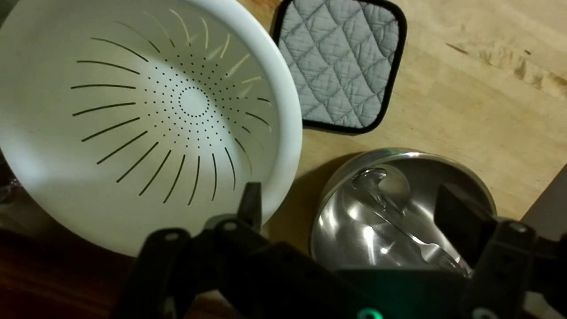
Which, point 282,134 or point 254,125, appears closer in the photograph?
point 282,134

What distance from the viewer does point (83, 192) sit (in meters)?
0.351

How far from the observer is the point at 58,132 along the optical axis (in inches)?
13.26

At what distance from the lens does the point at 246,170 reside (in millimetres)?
405

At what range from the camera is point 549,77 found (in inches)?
16.80

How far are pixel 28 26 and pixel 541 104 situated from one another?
1.907 ft

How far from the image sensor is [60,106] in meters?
0.331

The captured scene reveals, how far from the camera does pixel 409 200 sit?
463 millimetres

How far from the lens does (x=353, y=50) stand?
0.399 m

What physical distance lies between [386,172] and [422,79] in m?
0.133

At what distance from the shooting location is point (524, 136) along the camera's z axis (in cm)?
45.6

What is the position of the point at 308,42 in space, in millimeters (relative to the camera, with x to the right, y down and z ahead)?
(28, -144, 396)

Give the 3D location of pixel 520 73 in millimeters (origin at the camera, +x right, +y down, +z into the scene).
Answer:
(306, -114, 424)

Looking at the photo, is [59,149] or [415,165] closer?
[59,149]

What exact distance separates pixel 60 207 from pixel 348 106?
0.345 m

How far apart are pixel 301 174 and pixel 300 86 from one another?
13.2 cm

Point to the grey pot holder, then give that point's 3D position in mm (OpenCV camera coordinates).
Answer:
(341, 67), at (69, -117, 406)

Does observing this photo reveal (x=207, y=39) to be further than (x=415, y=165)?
No

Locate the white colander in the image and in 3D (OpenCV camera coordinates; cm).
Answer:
(195, 102), at (-11.9, -7.7, 42.8)
